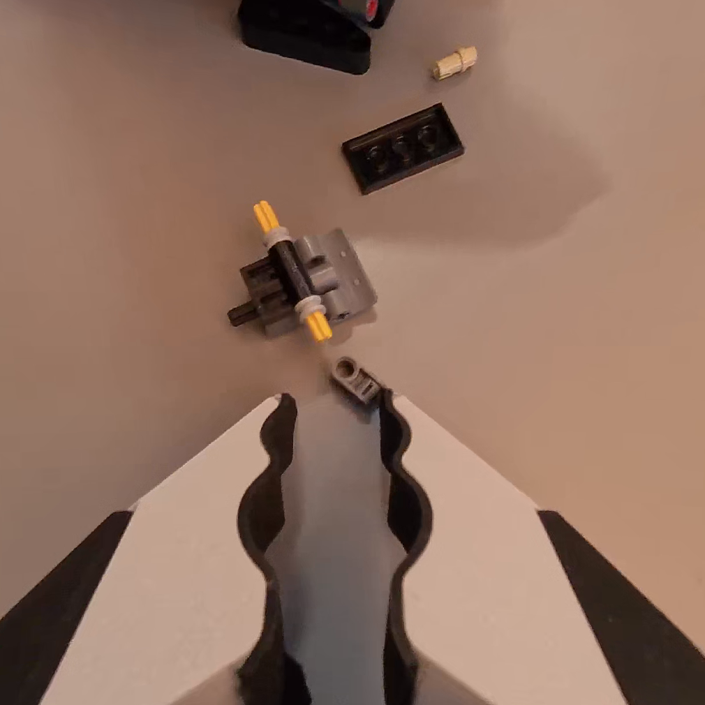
Prompt: What's the range from the camera to the spot at x=1, y=465 in cm? Leave out the unit.
Response: 14.8

Prompt: How far is the spot at x=1, y=465 to the spot at x=534, y=429 in cm? Leave out the unit.
Response: 14.7

Prompt: what's the real distance the spot at x=80, y=234 to the spot at x=662, y=65
[cm] Leave out the unit.
Response: 17.9

Prompt: Checking: how far is the spot at x=662, y=65 from my camera right now in cm? Leave out the unit.
Response: 19.1

Prompt: Give me the range from the camera to the spot at x=329, y=69. [cm] Leave out the unit.
Response: 18.7

Prompt: How far off is the spot at x=80, y=234 from whoever took this picture in cm? Leave out the unit.
Response: 16.9

